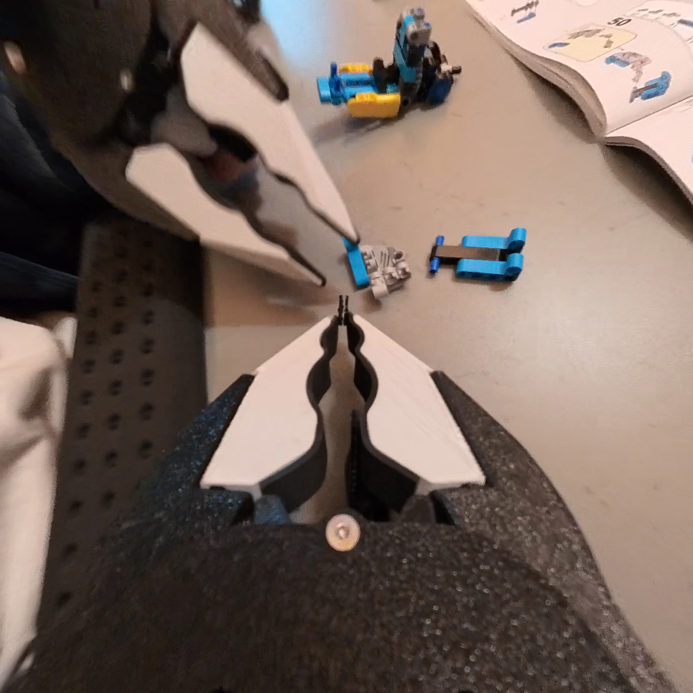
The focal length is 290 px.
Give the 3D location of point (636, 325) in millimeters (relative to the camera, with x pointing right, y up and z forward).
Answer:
(139, 10, 139)

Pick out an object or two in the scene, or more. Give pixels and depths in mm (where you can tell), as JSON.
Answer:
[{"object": "grey table", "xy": [525, 375], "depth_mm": 145}, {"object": "small black pin", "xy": [343, 308]}, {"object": "open instruction booklet", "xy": [618, 64], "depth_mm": 165}]

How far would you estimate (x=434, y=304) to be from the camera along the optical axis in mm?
169

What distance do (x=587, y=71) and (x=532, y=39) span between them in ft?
0.21

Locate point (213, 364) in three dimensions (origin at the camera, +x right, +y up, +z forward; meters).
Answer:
(-0.088, -0.012, 0.194)

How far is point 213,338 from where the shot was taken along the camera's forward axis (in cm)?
20.0

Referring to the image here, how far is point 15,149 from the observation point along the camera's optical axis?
0.22m

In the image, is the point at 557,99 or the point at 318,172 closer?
the point at 318,172

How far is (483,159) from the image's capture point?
191mm

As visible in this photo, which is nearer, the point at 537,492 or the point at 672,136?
the point at 537,492

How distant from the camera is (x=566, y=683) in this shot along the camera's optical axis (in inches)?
1.45

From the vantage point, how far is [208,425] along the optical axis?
0.08 metres

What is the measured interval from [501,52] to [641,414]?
0.26m

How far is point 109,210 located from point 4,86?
8.9cm

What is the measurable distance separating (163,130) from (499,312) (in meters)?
0.19

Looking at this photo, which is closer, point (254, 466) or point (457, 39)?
point (254, 466)

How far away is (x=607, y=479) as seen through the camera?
0.407ft

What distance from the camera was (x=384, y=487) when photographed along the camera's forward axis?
0.235 feet
